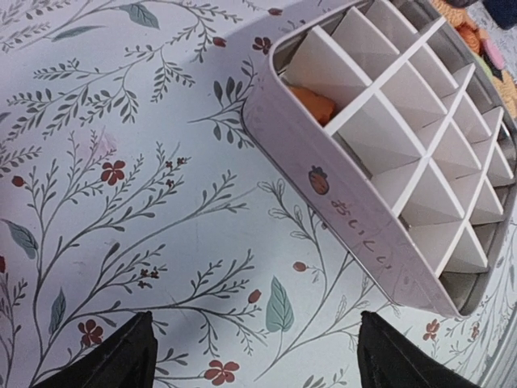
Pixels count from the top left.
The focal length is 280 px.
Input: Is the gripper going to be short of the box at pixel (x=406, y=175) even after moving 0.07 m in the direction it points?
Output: nope
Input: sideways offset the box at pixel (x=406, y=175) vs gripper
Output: 0.073 m right
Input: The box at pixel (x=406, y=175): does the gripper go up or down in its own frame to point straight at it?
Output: up
